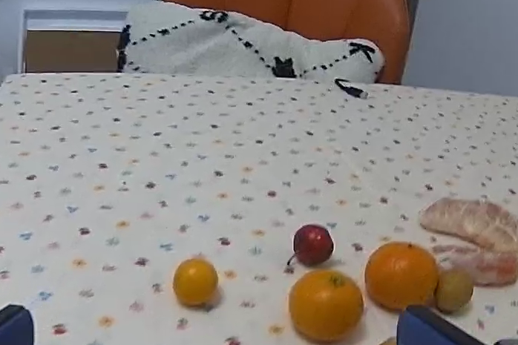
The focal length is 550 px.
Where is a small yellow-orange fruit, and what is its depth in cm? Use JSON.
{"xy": [196, 281], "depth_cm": 29.2}
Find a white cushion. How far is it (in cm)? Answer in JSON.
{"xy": [246, 46], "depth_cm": 96.7}
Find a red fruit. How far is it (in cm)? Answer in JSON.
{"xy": [312, 243], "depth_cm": 33.3}
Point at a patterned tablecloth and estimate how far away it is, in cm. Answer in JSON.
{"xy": [151, 159], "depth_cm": 44.1}
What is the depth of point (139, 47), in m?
0.968
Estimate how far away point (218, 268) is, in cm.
33.1
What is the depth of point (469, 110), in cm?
63.6
